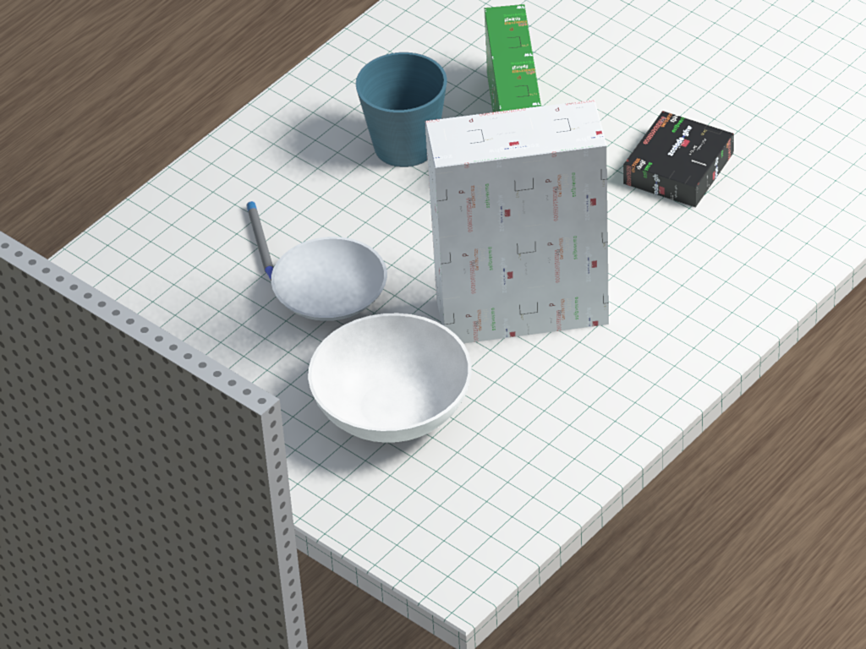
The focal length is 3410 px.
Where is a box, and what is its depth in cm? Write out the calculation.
Pixel: (678, 159)
Edges: (637, 145), (719, 172)
Size in pixels = √((719 − 637)² + (172 − 145)²) = 86 px
Real size ≈ 8.2 cm
Distance = focal length × real size / size in pixels = 3410 × 8.2 / 86 = 325.1 cm
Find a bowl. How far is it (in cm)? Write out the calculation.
Pixel: (390, 376)
Edges: (309, 378), (469, 378)
Size in pixels = 469 − 309 = 160 px
Real size ≈ 14.4 cm
Distance = focal length × real size / size in pixels = 3410 × 14.4 / 160 = 306.9 cm
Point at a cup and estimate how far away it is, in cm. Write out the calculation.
Pixel: (401, 104)
Edges: (365, 120), (444, 97)
Size in pixels = √((444 − 365)² + (120 − 97)²) = 82 px
Real size ≈ 8.0 cm
Distance = focal length × real size / size in pixels = 3410 × 8.0 / 82 = 332.7 cm
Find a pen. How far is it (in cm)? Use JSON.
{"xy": [260, 238], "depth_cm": 322.9}
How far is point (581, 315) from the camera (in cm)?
312.6
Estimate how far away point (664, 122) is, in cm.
329.2
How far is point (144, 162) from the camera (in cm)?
471.0
